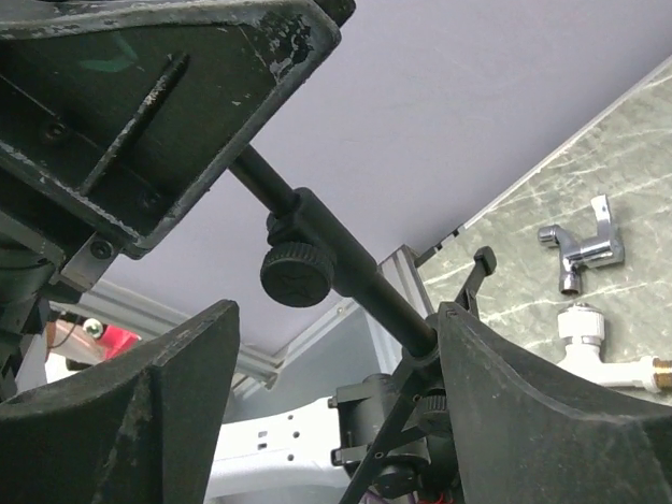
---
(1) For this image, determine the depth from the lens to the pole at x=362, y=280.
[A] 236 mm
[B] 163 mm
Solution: [B]
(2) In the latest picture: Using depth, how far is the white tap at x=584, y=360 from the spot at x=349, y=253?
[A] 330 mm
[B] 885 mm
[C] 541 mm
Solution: [A]
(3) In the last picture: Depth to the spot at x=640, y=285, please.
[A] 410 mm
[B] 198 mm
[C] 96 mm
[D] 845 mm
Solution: [A]
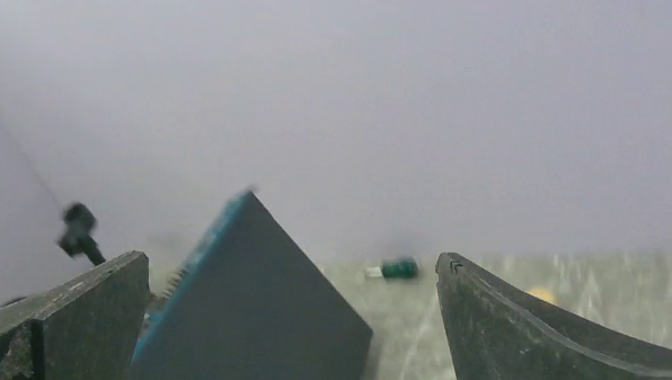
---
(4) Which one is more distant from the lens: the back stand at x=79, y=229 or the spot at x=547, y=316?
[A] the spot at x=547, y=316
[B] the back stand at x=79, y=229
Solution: [B]
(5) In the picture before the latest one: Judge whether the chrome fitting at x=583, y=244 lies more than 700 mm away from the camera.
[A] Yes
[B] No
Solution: [B]
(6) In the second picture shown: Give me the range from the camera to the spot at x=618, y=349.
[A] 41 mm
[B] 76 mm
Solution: [B]
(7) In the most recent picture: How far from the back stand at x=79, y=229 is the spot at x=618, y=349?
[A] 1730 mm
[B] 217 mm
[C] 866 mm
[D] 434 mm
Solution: [C]
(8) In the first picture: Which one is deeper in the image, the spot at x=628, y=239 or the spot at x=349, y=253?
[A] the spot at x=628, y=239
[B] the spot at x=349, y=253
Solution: [A]
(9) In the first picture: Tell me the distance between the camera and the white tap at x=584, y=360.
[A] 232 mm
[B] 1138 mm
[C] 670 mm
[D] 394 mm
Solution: [D]
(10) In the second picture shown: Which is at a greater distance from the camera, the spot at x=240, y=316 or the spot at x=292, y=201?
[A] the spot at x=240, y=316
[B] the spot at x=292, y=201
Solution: [B]
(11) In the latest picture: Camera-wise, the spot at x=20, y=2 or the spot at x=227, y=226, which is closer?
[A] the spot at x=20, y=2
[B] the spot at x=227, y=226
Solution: [B]
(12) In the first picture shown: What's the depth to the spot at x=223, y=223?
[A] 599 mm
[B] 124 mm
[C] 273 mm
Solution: [A]
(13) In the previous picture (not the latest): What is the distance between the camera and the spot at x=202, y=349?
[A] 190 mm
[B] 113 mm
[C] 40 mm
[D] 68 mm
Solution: [B]
